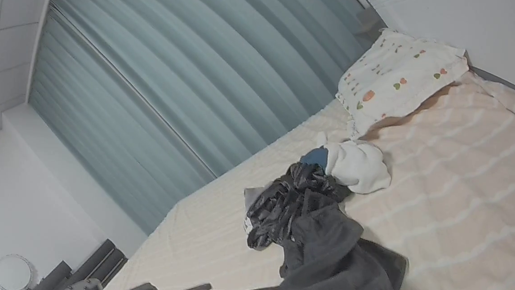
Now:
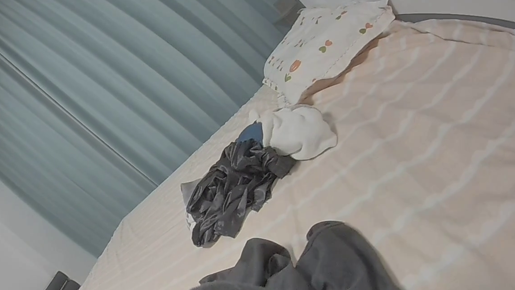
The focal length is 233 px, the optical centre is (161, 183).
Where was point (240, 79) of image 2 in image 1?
[314, 87]
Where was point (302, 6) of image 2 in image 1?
[384, 25]
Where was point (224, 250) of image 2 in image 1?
[273, 256]
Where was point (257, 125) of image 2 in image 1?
[323, 151]
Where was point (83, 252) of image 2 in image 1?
[134, 226]
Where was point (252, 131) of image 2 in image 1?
[317, 155]
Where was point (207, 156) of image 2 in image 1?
[271, 161]
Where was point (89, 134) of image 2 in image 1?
[157, 117]
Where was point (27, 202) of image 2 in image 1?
[88, 170]
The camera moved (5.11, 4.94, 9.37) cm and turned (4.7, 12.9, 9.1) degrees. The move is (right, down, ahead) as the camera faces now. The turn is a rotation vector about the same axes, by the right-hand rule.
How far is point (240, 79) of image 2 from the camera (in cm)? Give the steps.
In image 1: (314, 87)
Lens distortion: too large to triangulate
Estimated depth ≈ 147.0 cm
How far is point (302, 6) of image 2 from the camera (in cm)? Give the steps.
In image 1: (384, 25)
Lens distortion: too large to triangulate
Estimated depth ≈ 87.0 cm
